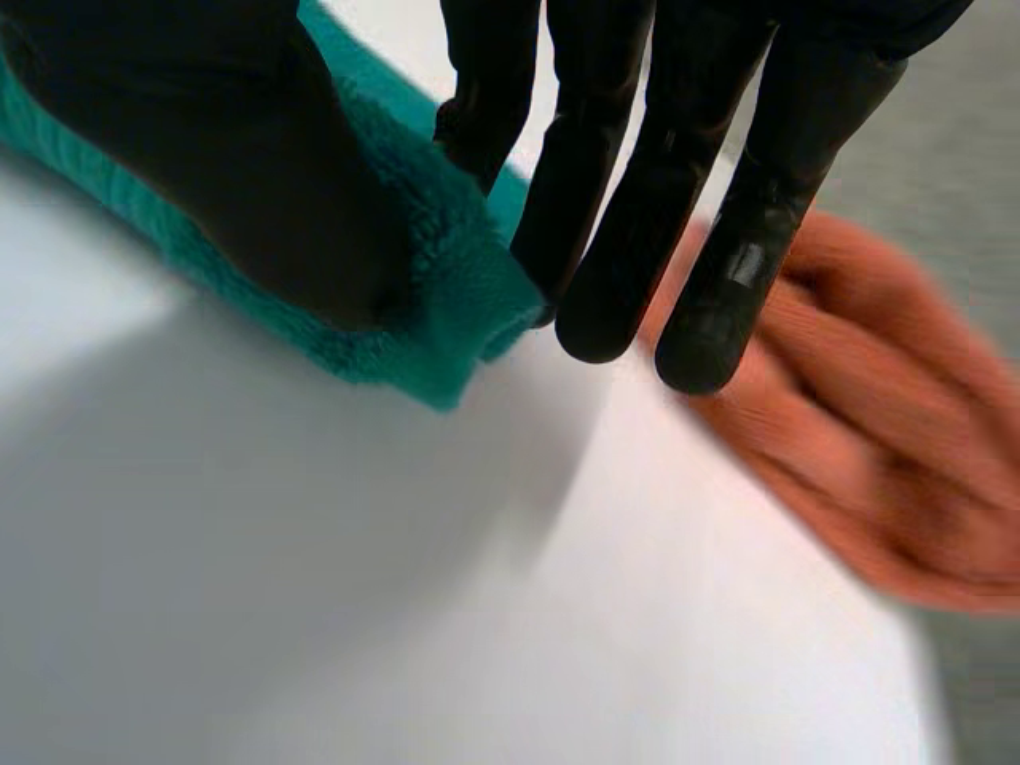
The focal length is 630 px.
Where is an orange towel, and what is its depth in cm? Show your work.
Pixel: (869, 407)
Endpoints: (805, 522), (985, 342)
Apparent size = √((985 - 805)² + (522 - 342)²) = 255 px
True size ≈ 9.0 cm
Depth = focal length × true size / apparent size = 630 × 9.0 / 255 = 22.2 cm
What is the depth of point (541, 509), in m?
0.174
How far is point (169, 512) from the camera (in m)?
0.117
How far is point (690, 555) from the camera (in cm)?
20.1
